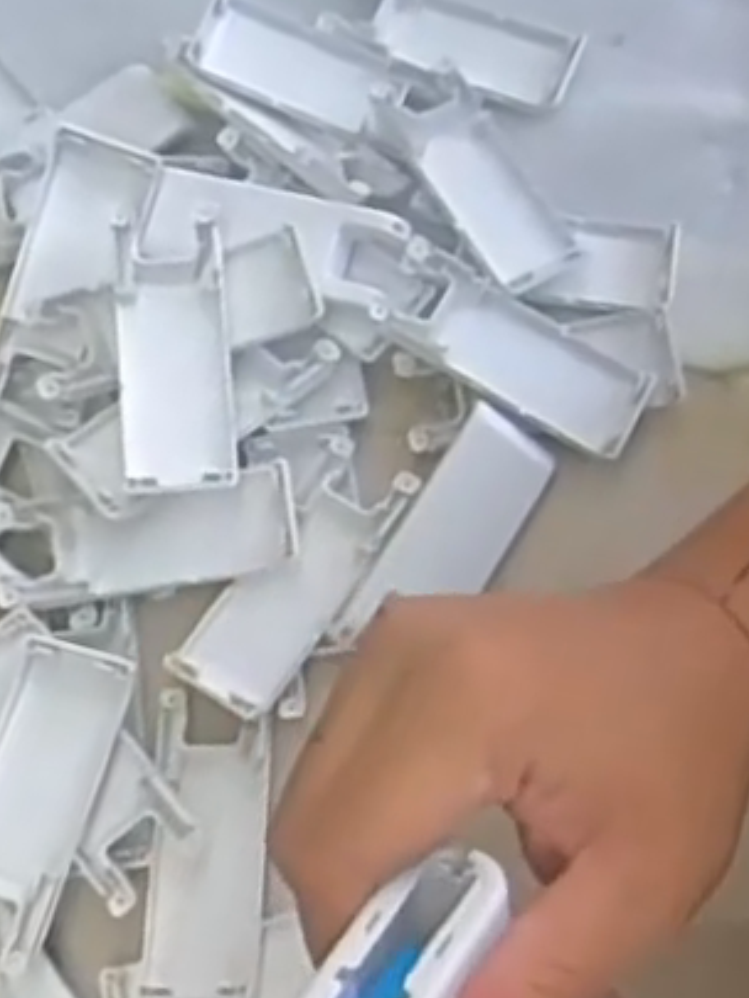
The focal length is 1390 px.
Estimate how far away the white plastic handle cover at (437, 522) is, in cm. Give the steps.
Edges: (494, 408), (338, 650)
True size ≈ 10.5 cm
Apparent size = sqrt((494 - 338)^2 + (650 - 408)^2) = 288 px
Distance from the camera = focal length * true size / apparent size = 1390 * 10.5 / 288 = 50.7 cm
